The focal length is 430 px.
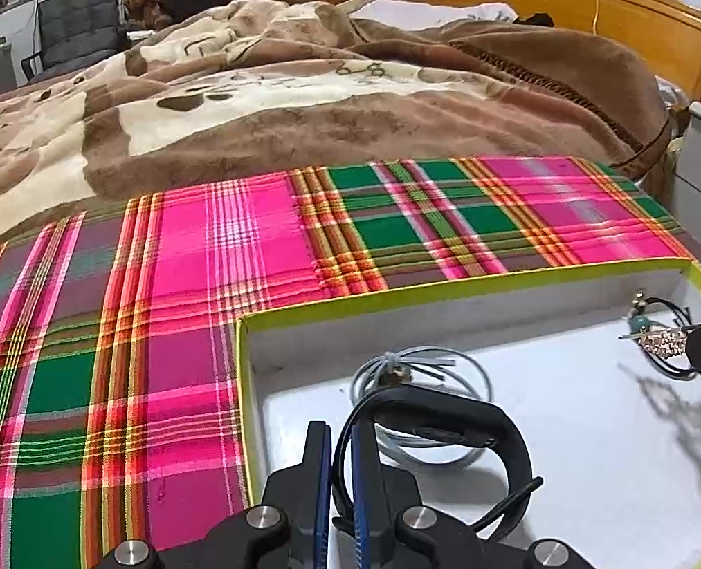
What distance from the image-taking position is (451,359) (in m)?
0.186

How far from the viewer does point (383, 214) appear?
0.926 ft

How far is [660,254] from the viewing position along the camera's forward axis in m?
0.275

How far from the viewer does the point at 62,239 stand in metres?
0.258

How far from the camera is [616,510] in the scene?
5.11 inches

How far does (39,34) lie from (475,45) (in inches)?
85.49

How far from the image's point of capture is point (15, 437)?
0.142 m

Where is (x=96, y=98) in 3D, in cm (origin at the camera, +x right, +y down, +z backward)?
(-49.2, -37.8, -67.0)

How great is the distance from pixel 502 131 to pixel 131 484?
0.613 m

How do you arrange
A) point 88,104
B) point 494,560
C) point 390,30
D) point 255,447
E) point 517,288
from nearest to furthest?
point 494,560 < point 255,447 < point 517,288 < point 88,104 < point 390,30

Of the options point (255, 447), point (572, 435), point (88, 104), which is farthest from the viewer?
point (88, 104)

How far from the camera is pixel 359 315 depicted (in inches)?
6.92

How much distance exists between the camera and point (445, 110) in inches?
25.43

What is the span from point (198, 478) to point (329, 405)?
0.200 feet

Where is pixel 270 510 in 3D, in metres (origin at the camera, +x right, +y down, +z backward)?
(-0.015, 0.043, -0.072)

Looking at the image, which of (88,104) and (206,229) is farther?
(88,104)

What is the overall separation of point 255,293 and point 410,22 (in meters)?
1.375

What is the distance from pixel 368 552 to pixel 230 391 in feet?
0.404

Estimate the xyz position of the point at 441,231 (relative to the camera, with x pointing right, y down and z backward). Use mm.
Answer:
(59, -35, -271)

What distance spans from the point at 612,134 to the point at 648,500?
0.705m

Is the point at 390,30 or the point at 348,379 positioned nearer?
the point at 348,379

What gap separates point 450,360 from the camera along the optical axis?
18.5cm

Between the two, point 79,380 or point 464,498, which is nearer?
point 464,498
